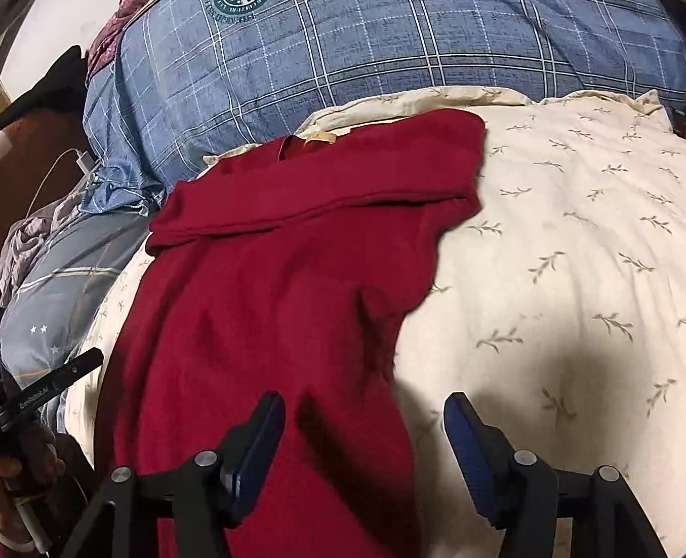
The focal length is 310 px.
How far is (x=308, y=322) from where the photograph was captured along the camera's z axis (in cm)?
15.8

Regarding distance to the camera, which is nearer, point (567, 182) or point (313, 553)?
point (313, 553)

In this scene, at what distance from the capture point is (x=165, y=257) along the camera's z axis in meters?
0.314

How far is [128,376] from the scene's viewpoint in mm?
211

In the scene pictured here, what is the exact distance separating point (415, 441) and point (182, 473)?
0.334 ft

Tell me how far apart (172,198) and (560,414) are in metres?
0.425

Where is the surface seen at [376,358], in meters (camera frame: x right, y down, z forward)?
(0.016, 0.038, 0.147)

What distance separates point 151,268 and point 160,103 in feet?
1.207

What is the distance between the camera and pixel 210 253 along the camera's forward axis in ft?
0.923

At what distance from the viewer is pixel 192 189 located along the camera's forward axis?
35.9cm

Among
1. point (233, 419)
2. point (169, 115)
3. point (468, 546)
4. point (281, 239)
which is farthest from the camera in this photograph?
point (169, 115)

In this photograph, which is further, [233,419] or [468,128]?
[468,128]

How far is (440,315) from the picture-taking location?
0.156 meters

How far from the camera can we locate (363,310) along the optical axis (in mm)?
157

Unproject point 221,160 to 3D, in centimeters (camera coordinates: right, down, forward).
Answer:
(-18.1, -18.0, 41.8)

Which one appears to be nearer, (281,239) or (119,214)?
(281,239)

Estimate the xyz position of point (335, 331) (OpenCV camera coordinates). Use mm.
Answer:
(-4, 25, 148)

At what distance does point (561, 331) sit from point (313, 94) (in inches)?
16.48

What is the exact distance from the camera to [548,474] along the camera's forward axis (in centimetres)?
5.6

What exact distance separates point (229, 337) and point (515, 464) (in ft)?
0.584

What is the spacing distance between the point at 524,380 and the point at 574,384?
0.025 metres

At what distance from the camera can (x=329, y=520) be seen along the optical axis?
0.098 meters

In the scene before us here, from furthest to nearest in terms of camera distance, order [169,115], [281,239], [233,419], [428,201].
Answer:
1. [169,115]
2. [281,239]
3. [428,201]
4. [233,419]
